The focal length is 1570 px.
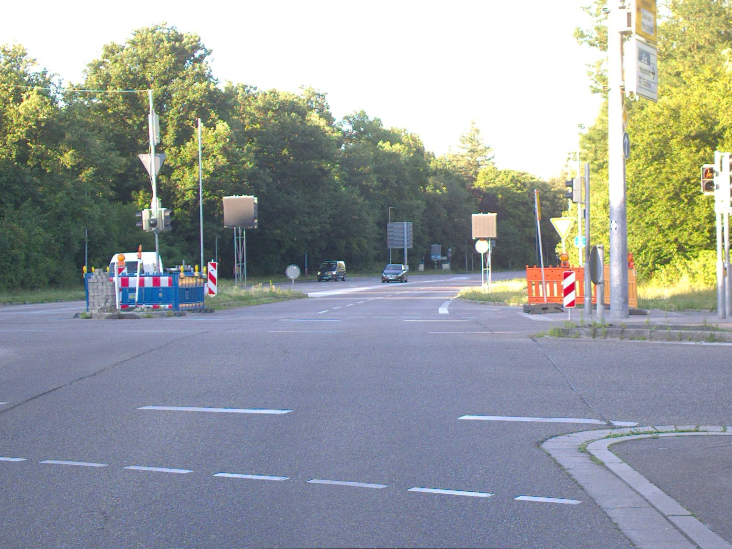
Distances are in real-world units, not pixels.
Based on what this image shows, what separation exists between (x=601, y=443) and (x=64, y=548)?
5.21 meters

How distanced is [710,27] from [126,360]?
203 ft

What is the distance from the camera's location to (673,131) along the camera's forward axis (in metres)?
62.0

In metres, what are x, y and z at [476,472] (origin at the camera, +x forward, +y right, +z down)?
(10.28, 0.72, 1.29)

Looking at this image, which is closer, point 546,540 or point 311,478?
point 546,540

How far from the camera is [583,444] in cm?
1189

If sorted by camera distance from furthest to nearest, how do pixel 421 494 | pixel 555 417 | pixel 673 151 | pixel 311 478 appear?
pixel 673 151
pixel 555 417
pixel 311 478
pixel 421 494

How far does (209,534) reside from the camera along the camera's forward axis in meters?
8.21

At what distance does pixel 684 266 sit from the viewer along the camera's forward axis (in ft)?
193

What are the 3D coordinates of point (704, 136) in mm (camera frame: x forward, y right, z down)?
(61841, 13362, -5419)

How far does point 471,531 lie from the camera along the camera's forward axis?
8.39 m

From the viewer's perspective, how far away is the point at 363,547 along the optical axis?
7.86 meters

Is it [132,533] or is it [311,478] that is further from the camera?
[311,478]

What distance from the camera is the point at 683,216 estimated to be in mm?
59706

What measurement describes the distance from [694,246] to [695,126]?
4.62 m

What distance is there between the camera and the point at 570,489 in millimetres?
9567

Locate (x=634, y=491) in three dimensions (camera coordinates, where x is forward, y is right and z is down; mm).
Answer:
(9664, 1656, 1326)

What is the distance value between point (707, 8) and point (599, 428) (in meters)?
66.6

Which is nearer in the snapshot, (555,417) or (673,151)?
(555,417)

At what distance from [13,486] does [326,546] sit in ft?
9.50

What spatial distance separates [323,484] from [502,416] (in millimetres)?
3859

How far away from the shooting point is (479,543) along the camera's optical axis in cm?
800

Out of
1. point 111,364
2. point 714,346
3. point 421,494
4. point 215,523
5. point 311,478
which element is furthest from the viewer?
point 714,346
